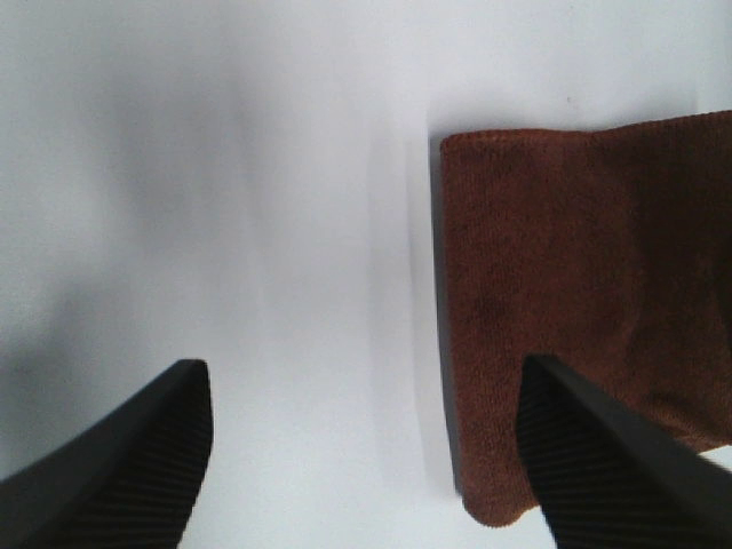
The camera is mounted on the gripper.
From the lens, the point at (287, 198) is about 193 mm away.
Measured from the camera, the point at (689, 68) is 261 mm away.
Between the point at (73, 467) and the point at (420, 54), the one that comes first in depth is the point at (73, 467).
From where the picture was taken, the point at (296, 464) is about 198 mm away.
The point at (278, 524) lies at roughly 196 mm from the camera.
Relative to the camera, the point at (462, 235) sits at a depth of 217 mm.
